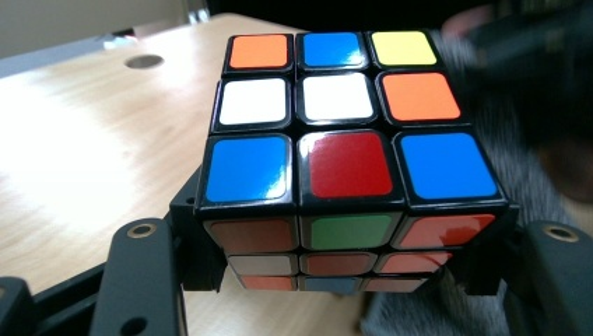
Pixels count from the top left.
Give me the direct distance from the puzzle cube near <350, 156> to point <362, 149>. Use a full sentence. As the crow flies, the puzzle cube near <350, 156> to point <362, 149> is 0.4 centimeters.
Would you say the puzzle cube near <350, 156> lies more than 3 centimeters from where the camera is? yes
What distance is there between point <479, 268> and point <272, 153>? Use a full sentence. In the real scene, point <479, 268> and point <272, 153> are separated by 6.1 centimeters, point to point.
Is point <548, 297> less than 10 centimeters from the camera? yes
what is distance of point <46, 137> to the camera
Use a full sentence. The camera sees point <46, 137> at a depth of 27.6 centimeters.
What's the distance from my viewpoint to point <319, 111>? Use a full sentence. Looking through the camera, point <319, 111> is about 7.9 centimeters away.
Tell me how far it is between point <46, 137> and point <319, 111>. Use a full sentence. The 3D distance between point <46, 137> and point <319, 111> comes to 30.7 centimeters.
